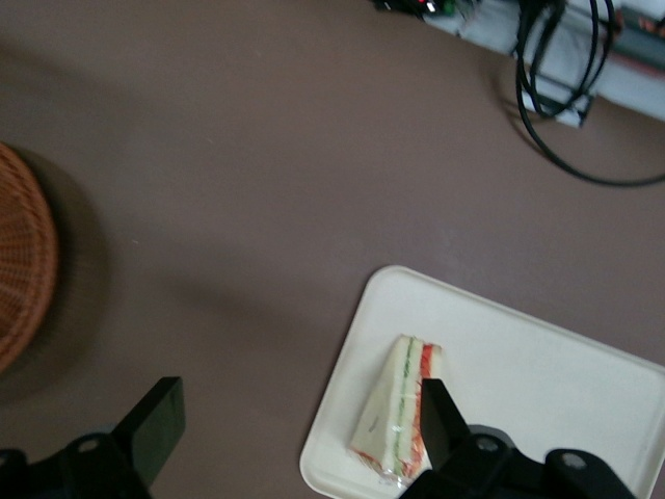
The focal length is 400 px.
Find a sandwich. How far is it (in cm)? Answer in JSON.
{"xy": [400, 411], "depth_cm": 38.0}
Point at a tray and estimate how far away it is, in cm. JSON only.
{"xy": [540, 386], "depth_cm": 45.1}
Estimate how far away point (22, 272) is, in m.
0.43
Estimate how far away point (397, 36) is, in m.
0.46
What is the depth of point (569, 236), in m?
0.46
